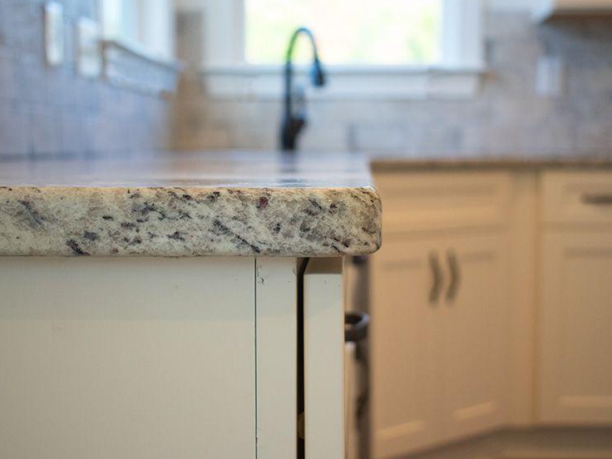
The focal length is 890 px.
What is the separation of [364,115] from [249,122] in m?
0.42

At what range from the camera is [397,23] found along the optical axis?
324 cm

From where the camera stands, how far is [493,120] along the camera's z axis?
322 centimetres

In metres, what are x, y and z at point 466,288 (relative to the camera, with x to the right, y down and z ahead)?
(0.44, 0.17, 2.47)

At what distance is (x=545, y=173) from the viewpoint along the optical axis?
2546 millimetres

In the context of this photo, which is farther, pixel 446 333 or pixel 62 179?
pixel 446 333

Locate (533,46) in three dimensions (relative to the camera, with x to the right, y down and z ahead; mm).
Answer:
(818, -656, 3208)

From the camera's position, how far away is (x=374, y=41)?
3230 mm

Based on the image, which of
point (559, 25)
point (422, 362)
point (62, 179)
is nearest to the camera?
point (62, 179)

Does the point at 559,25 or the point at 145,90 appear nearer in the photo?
the point at 145,90

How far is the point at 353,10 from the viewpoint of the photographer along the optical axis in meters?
3.22

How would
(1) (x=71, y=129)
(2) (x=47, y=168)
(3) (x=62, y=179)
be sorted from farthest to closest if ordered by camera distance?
(1) (x=71, y=129) > (2) (x=47, y=168) > (3) (x=62, y=179)

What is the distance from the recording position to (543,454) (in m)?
2.68

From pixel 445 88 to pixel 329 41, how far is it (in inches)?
17.8

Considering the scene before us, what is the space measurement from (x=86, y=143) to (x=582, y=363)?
153cm

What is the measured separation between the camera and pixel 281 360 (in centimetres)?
55

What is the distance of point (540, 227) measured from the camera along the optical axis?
257cm

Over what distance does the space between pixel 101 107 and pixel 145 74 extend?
454 millimetres

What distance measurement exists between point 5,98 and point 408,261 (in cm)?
115

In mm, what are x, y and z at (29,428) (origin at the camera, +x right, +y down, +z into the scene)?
(-175, 126, 561)

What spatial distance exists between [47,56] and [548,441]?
6.02ft

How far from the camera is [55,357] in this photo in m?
0.55
